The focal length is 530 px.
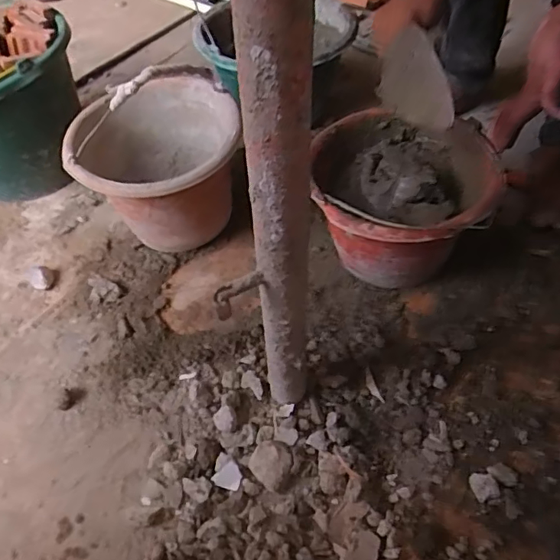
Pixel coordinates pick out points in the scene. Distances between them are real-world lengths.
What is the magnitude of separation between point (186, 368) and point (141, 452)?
0.376 feet

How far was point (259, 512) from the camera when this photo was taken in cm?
55.9

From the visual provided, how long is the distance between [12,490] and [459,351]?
550 mm

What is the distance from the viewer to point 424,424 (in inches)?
23.73

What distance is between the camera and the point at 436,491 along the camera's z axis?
55.8 cm

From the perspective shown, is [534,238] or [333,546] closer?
[333,546]

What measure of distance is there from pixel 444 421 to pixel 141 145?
23.25 inches

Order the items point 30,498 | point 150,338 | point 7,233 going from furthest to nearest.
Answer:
point 7,233 > point 150,338 > point 30,498

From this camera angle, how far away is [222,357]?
0.683m

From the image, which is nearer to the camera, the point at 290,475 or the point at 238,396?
the point at 290,475

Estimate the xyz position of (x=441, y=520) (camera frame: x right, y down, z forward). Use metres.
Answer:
(0.165, 0.246, 0.539)

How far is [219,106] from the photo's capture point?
0.755 meters

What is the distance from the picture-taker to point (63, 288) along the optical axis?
0.781m

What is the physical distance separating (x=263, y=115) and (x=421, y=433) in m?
0.433

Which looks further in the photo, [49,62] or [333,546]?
[49,62]

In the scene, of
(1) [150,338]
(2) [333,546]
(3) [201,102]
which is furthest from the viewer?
(3) [201,102]

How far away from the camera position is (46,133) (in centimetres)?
83.5

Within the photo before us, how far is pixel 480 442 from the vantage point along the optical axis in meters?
0.586

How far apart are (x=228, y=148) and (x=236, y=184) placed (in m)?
0.225

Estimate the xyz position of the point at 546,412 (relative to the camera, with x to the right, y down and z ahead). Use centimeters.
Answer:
(30.6, 15.2, 60.4)

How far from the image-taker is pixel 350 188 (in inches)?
28.39

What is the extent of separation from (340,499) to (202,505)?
14.8 centimetres

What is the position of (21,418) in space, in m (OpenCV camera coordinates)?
(-0.321, 0.171, 0.652)
